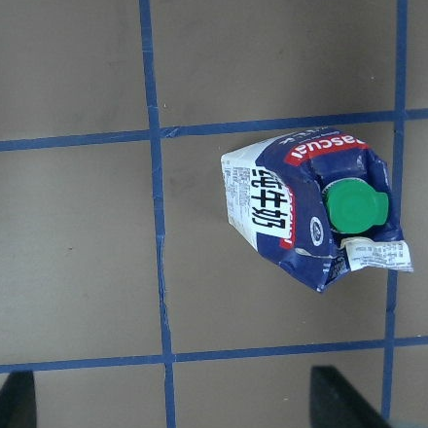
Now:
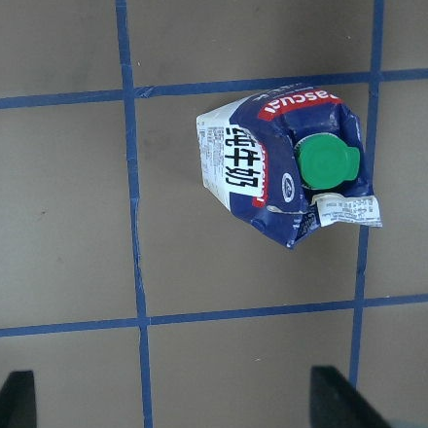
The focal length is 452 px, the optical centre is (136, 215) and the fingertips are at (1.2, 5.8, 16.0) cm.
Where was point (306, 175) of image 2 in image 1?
[334, 219]
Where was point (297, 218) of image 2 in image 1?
[326, 262]
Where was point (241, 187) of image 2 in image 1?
[268, 228]
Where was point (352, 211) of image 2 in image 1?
[382, 256]
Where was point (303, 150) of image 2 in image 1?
[330, 195]
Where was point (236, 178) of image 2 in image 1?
[263, 219]
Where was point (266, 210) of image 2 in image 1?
[294, 252]
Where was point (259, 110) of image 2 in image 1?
[285, 154]
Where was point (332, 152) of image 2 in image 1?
[360, 197]
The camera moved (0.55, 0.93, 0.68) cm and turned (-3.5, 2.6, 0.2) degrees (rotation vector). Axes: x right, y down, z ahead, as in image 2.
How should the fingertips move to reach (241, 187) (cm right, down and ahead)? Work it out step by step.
In image 1: (268, 228)
Lens distortion: small
With the camera's turn undone = (268, 228) rotated by (3.5, -2.6, -0.2) degrees = (246, 200)
Parallax in y = 200 - 187 = 13 px
Pixels from centre = 200 - 215 = -15 px
Depth = (focal length × move down - pixels from centre × move ahead) / parallax = (452 × 0.93 - (-15) × 0.68) / 13 = (420.36 - (-10.2)) / 13 = 430.56 / 13 = 33.1 cm
Right of the camera = (x - centre x) × depth / focal length = (241 - 136) × 33.1 / 452 = 7.7 cm
Down from the camera = (y - centre y) × depth / focal length = (187 - 215) × 33.1 / 452 = -2.1 cm
From the fingertips = (right, down, depth) - fingertips = (7.7, -2.1, 33.1) - (1.2, 5.8, 16.0) = (6.5, -7.9, 17.1) cm
Between the fingers? no
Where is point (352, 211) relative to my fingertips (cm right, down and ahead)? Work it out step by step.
In image 1: (382, 256)
Lens distortion: small
With the camera's turn undone = (382, 256) rotated by (3.5, -2.6, -0.2) degrees = (355, 227)
Parallax in y = 227 - 211 = 16 px
Pixels from centre = 227 - 215 = 12 px
Depth = (focal length × move down - pixels from centre × move ahead) / parallax = (452 × 0.93 - 12 × 0.68) / 16 = (420.36 - 8.16) / 16 = 412.2 / 16 = 25.8 cm
Right of the camera = (x - centre x) × depth / focal length = (352 - 136) × 25.8 / 452 = 12.3 cm
Down from the camera = (y - centre y) × depth / focal length = (211 - 215) × 25.8 / 452 = -0.2 cm
From the fingertips = (right, down, depth) - fingertips = (12.3, -0.2, 25.8) - (1.2, 5.8, 16.0) = (11.1, -6.0, 9.8) cm
Between the fingers? no
